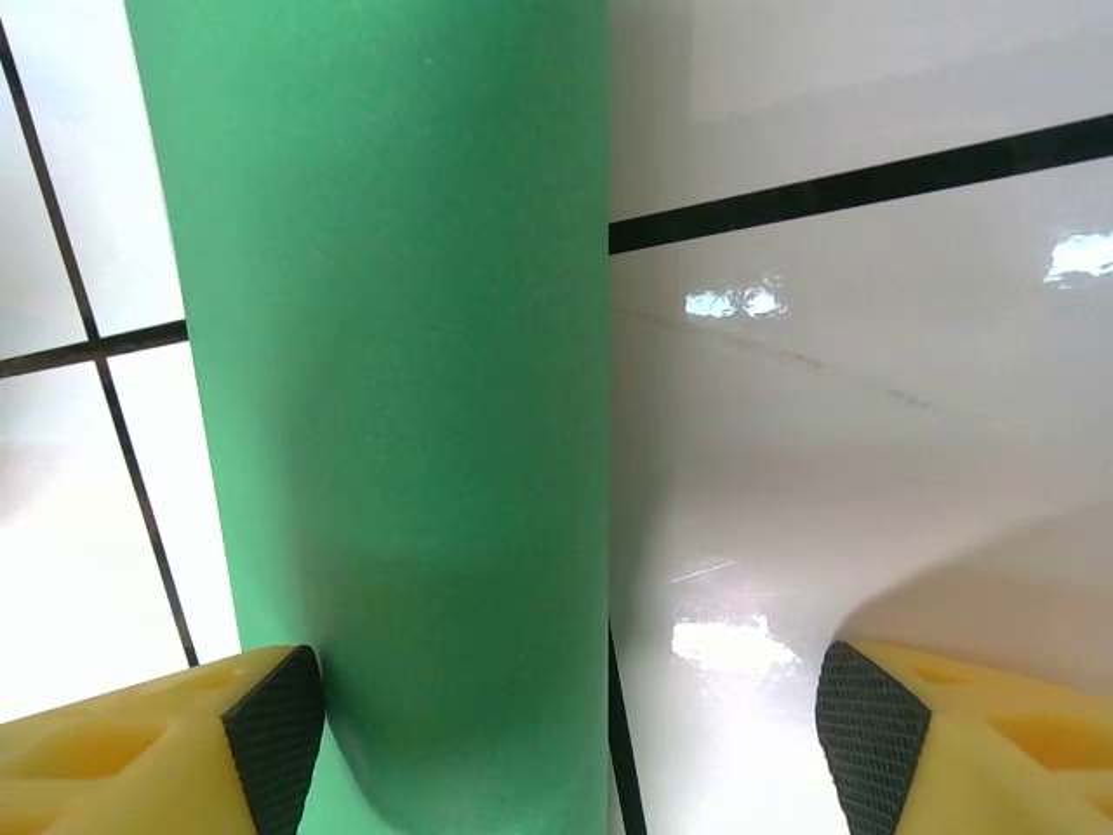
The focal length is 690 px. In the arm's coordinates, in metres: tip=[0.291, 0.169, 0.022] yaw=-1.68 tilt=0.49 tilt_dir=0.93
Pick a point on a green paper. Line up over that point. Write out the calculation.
Green paper: pixel (385, 169)
Where the gripper would land: (571, 678)
Gap right in the picture ≈ -0.013 m
Gap up in the picture ≈ 0.065 m
Picture right, in the arm's axes = (cos(yaw), sin(yaw)) = (cos(-1.68), sin(-1.68)) = (-0.109, -0.994)
Picture up, in the arm's axes = (-sin(yaw), cos(yaw)) = (0.994, -0.109)
Move = gap right * picture right + gap up * picture up = -0.013 * (-0.109, -0.994) + 0.065 * (0.994, -0.109) = (0.066, 0.006) m
Target = tip + move = (0.291, 0.169) + (0.066, 0.006) = (0.357, 0.175) m
Length of the move = sqrt(0.066^2 + 0.006^2) = 0.066 m
Already lined up (within 0.02 m)? 0.066 >= 0.02, so no
